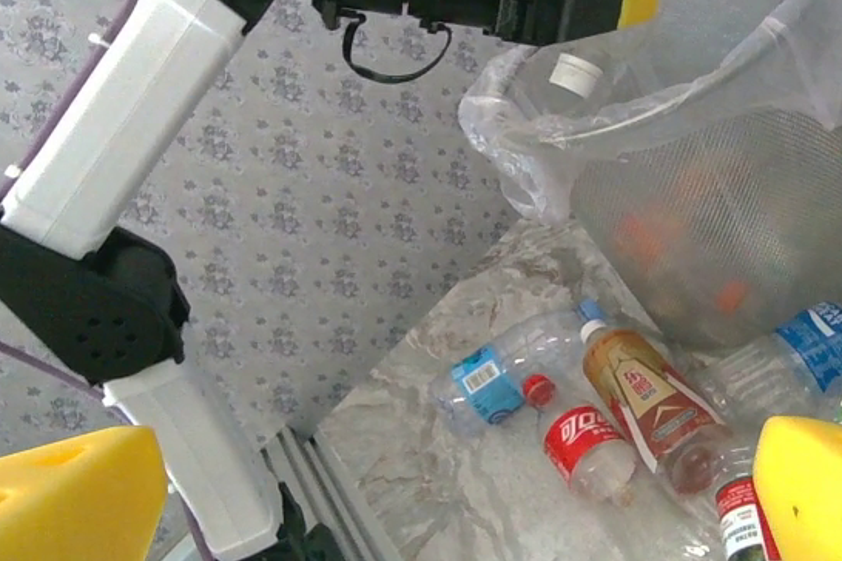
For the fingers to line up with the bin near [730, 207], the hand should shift one hundred ninety-three millimetres to the right.
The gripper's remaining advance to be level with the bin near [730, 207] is three hundred fourteen millimetres.
